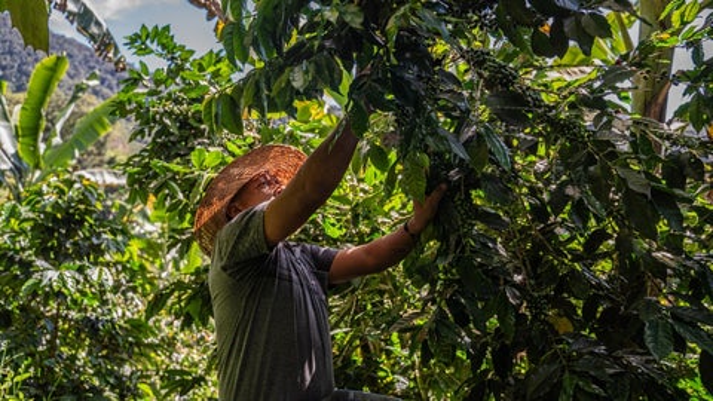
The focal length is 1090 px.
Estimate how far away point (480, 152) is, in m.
2.18
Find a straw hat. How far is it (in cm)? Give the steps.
Location: (233, 184)
Endpoints: (193, 229), (290, 146)
Size in the image = √((290 − 193)² + (229 − 146)²) = 128 px
Actual size ≈ 34.0 cm
Depth = focal length × actual size / size in the image = 1090 × 34.0 / 128 = 289.5 cm
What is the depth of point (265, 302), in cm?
251.0
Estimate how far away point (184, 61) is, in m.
3.72
